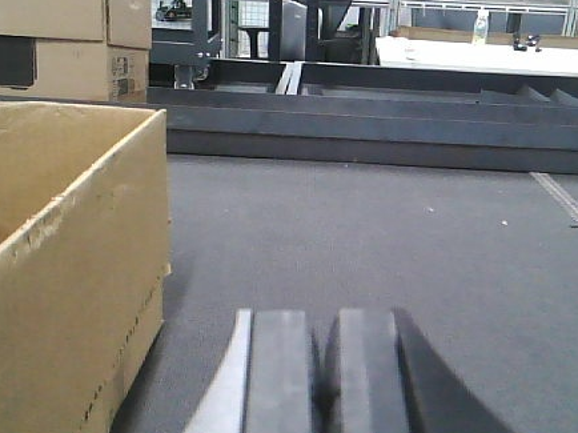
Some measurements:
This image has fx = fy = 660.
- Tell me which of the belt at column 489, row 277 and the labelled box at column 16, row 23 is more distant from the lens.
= labelled box
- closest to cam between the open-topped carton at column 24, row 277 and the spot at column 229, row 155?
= open-topped carton at column 24, row 277
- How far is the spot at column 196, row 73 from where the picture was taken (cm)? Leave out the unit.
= 175.5
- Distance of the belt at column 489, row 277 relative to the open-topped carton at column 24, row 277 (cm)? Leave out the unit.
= 52.5
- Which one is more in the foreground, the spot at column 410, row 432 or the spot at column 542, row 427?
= spot at column 410, row 432
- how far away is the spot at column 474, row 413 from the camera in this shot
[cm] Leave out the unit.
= 8.5
